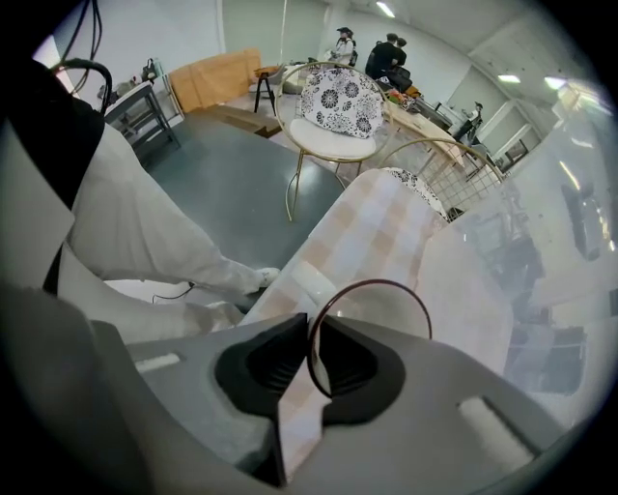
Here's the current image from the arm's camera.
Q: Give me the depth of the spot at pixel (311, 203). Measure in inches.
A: 39.5 in.
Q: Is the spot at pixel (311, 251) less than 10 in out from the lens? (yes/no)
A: Yes.
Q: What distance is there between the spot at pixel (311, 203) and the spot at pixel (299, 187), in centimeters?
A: 16.7 cm.
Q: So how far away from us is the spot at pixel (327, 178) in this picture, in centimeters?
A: 110.4 cm.
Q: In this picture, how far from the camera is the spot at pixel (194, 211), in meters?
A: 0.870 m.
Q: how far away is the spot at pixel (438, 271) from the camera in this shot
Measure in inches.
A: 7.7 in.
